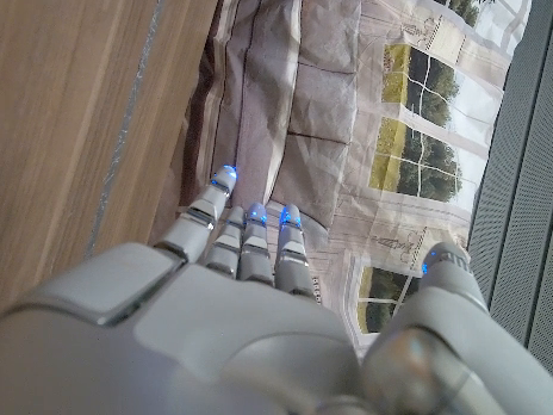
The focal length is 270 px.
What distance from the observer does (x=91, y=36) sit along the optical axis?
0.784 feet

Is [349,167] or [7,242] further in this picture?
[349,167]

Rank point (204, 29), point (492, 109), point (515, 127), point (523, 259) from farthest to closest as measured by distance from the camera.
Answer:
point (515, 127)
point (523, 259)
point (492, 109)
point (204, 29)

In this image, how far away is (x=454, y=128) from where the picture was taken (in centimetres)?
69.8

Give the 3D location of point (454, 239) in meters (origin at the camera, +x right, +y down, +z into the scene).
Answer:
(0.446, 0.074, 0.648)

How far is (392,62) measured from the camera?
0.637m

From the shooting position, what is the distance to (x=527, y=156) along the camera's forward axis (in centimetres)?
131.3

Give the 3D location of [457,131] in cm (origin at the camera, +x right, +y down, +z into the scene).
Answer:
(48.1, -18.4, 69.9)

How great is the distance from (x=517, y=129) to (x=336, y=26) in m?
1.350

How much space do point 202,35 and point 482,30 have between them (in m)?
0.769

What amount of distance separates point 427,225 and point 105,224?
2.109ft

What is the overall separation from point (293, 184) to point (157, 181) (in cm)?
29.1

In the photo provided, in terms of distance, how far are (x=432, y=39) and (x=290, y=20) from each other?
38.3cm

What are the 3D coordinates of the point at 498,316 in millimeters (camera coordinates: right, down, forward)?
(1057, 480, 1209)

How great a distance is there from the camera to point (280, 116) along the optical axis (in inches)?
24.33

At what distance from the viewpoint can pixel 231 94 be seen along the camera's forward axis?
0.597 metres

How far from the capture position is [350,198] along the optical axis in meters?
0.618

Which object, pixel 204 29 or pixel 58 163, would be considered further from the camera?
pixel 204 29

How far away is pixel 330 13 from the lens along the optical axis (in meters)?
0.661

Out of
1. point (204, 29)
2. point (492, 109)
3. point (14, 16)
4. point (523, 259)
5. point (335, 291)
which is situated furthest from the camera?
point (523, 259)

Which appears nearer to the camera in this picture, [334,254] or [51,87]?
[51,87]

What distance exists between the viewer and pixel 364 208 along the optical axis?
2.029 ft

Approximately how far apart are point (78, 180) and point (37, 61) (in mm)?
113
